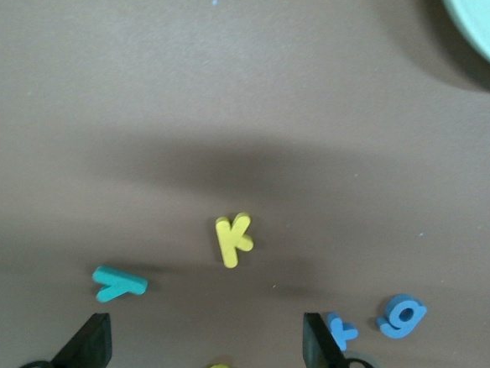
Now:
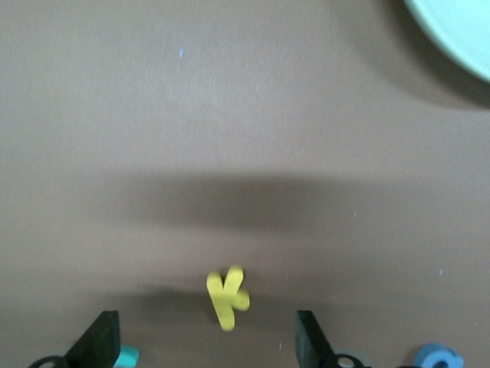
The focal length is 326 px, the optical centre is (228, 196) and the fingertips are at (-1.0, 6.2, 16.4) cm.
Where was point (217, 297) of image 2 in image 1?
[224, 238]
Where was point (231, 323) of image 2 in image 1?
[234, 262]
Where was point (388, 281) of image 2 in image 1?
[375, 239]
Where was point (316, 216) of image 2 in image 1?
[320, 175]
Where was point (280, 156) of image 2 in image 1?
[296, 115]
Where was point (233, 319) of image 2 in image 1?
[236, 259]
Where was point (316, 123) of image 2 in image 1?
[333, 88]
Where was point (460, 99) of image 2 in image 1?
[466, 79]
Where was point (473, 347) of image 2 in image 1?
[437, 299]
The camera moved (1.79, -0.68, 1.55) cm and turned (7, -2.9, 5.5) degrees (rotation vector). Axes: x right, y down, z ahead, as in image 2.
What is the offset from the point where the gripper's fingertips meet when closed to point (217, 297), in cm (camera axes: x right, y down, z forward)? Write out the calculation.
Match in image 1: (224, 238)
Lens distortion: small
Without the rotation = (224, 238) rotated by (-7, 2.9, -5.5) degrees = (247, 279)
Shift in x = 247 - 217 = 30 px
Pixels from centre = 247 - 228 = 19 px
Depth = (focal length * move right - pixels from centre * move ahead) / shift = (326 * 1.79 - 19 * 1.55) / 30 = (583.54 - 29.45) / 30 = 554.09 / 30 = 18.5 cm
Right of the camera = (x - centre x) * depth / focal length = (217 - 228) * 18.5 / 326 = -0.6 cm
Down from the camera = (y - centre y) * depth / focal length = (297 - 196) * 18.5 / 326 = 5.7 cm
From the fingertips = (right, down, depth) - fingertips = (-0.6, 5.7, 18.5) - (-1.0, 6.2, 16.4) = (0.4, -0.5, 2.1) cm
Would the fingertips close on that exact spot? no
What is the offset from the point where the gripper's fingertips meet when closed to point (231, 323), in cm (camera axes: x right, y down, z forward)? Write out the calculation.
Match in image 1: (234, 262)
Lens distortion: small
Without the rotation = (234, 262) rotated by (-7, 2.9, -5.5) degrees = (259, 303)
Shift in x = 259 - 231 = 28 px
Pixels from centre = 259 - 228 = 31 px
Depth = (focal length * move right - pixels from centre * move ahead) / shift = (326 * 1.79 - 31 * 1.55) / 28 = (583.54 - 48.05) / 28 = 535.49 / 28 = 19.1 cm
Right of the camera = (x - centre x) * depth / focal length = (231 - 228) * 19.1 / 326 = 0.2 cm
Down from the camera = (y - centre y) * depth / focal length = (323 - 196) * 19.1 / 326 = 7.4 cm
From the fingertips = (right, down, depth) - fingertips = (0.2, 7.4, 19.1) - (-1.0, 6.2, 16.4) = (1.2, 1.2, 2.7) cm
Would the fingertips close on that exact spot? no
